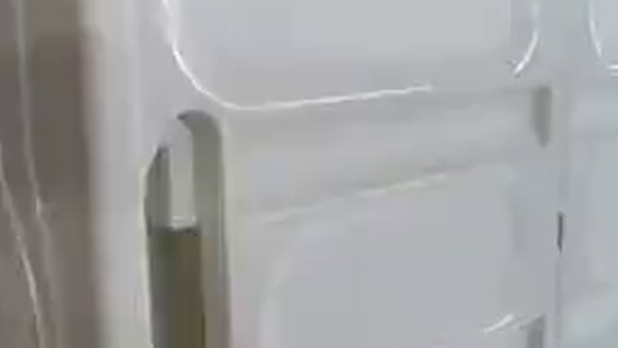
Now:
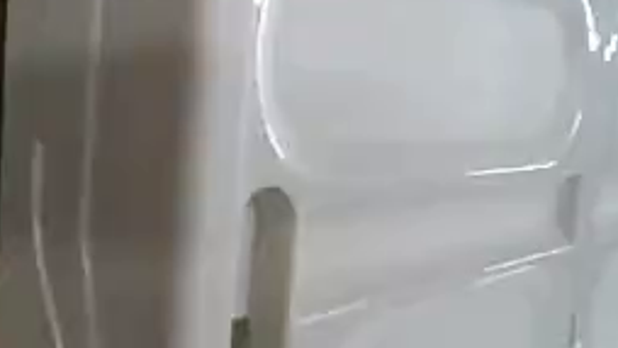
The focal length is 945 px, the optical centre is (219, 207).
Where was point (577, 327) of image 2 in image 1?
[572, 230]
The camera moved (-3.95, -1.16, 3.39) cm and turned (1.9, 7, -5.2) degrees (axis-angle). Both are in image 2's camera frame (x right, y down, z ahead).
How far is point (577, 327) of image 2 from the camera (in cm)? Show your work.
Same point in image 1: (572, 230)
Lens distortion: small
With the camera's turn undone = (572, 230) rotated by (-1.9, -7, 5.2) degrees = (441, 286)
Shift in x = 441 - 577 = -136 px
Pixels from centre = 441 - 219 = 222 px
Depth = (focal length * move right - pixels from centre * move ahead) / shift = (945 * (-3.95) - 222 * 3.39) / (-136) = (-3732.75 - 752.58) / (-136) = -4485.33 / (-136) = 33.0 cm
